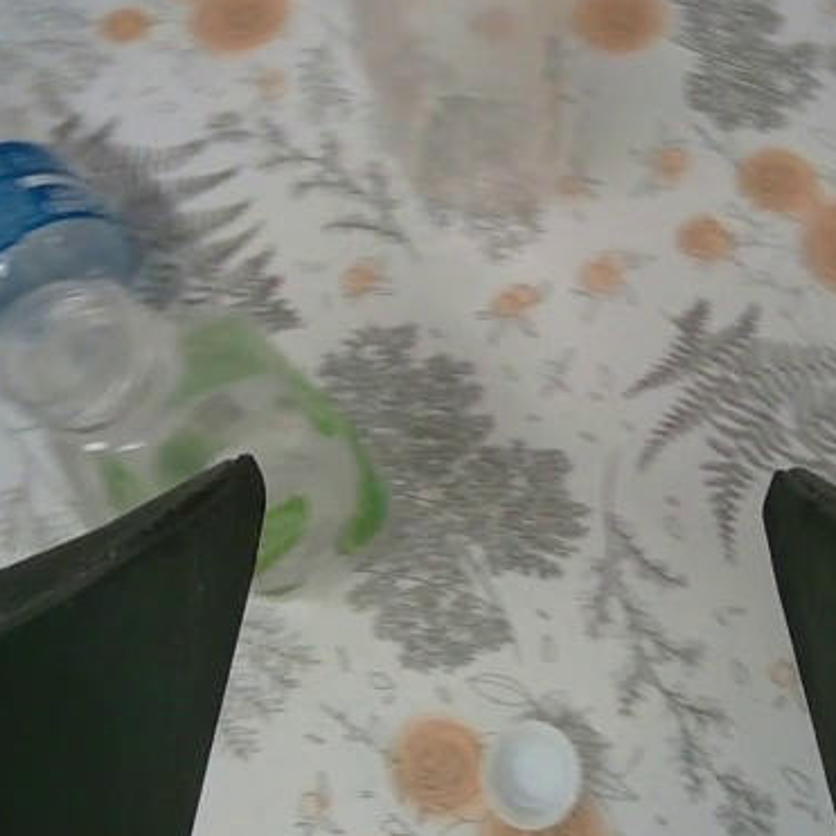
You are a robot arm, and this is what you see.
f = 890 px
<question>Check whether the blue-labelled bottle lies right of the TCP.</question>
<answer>no</answer>
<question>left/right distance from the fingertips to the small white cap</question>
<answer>0.5 centimeters right</answer>
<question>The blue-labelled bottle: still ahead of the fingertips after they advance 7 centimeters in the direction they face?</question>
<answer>yes</answer>
